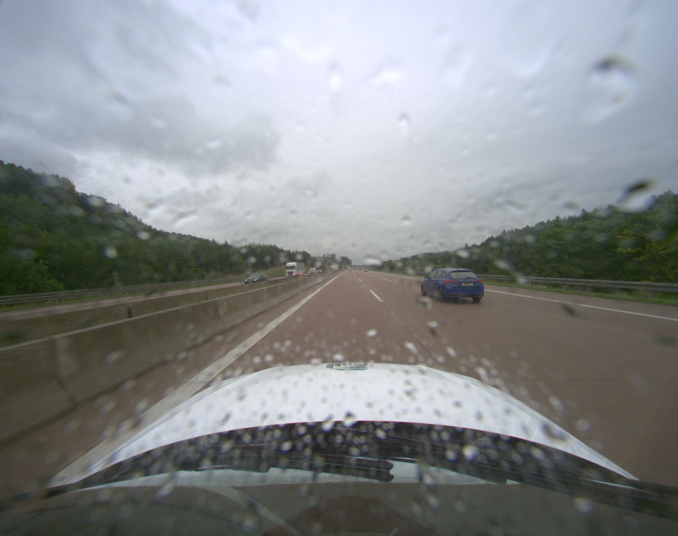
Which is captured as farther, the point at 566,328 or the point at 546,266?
the point at 546,266

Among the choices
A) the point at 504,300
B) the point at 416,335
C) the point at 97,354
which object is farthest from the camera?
the point at 504,300

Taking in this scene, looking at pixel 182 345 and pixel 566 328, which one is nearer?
pixel 182 345

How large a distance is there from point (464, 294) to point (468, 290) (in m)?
0.22

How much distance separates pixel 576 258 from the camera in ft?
137

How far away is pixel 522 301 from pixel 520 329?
5.91 meters

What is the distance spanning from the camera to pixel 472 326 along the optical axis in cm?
644

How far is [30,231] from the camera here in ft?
113

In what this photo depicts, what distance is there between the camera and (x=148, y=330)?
4076mm

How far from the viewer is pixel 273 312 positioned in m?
8.90

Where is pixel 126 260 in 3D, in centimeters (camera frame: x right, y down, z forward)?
(-3689, -106, 4303)

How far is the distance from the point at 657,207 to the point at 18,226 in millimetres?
87375

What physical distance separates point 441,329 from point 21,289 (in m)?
45.5

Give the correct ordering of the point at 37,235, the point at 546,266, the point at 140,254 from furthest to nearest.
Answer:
the point at 140,254, the point at 546,266, the point at 37,235

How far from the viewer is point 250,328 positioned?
6.54 m

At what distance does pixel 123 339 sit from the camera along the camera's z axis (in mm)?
3658

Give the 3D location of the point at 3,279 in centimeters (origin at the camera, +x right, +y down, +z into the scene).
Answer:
(-3765, 139, 2808)

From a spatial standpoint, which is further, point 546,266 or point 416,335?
point 546,266

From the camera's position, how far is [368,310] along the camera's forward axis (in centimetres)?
898

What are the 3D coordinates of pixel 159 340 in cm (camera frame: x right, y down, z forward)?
(-312, 124, 429)

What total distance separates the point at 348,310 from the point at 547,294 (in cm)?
1110

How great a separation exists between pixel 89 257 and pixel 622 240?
79.5 metres

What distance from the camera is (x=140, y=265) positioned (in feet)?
146
